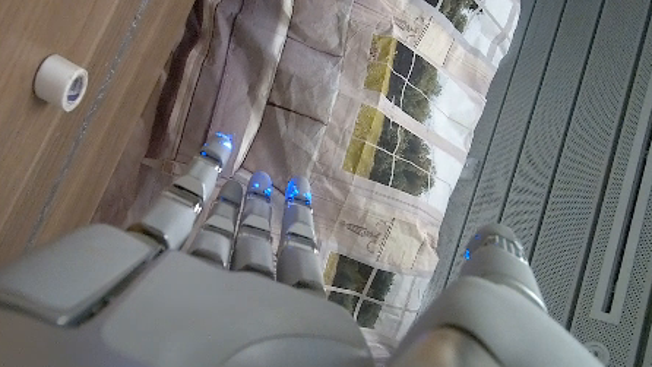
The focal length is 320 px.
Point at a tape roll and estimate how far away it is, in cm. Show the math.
Location: (60, 82)
Edges: (50, 104), (71, 62)
Apparent span = sqrt((71 - 50)^2 + (104 - 62)^2) = 47 px
Physical span: about 4.0 cm
Distance from the camera = focal length * physical span / apparent span = 320 * 4.0 / 47 = 27.2 cm
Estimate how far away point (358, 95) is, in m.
0.766
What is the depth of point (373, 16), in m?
0.842
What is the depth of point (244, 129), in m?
0.741
